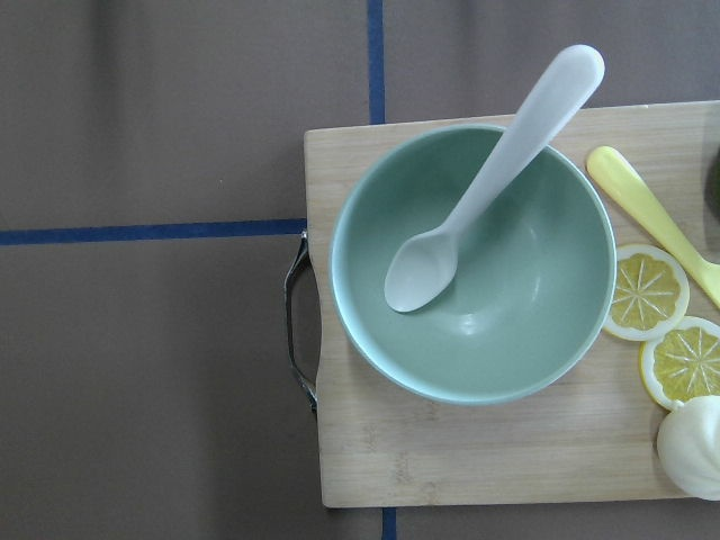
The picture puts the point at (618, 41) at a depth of 33.1 cm.
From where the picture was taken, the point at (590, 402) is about 31.6 cm away.
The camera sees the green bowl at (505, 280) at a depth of 29.3 cm.
